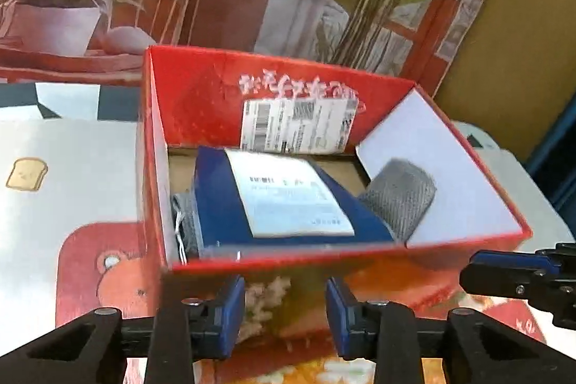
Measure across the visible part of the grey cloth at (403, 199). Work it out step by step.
True span: about 6.2 cm
Edges: (374, 177), (423, 215)
Apparent span = sqrt((423 - 374)^2 + (215 - 177)^2) = 62 px
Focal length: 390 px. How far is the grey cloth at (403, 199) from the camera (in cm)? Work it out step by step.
Depth = focal length * true span / apparent span = 390 * 6.2 / 62 = 39.0 cm
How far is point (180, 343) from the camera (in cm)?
7.8
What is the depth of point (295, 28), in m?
0.610
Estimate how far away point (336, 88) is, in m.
0.403
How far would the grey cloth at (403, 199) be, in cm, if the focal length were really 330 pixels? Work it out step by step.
Depth = focal length * true span / apparent span = 330 * 6.2 / 62 = 33.0 cm
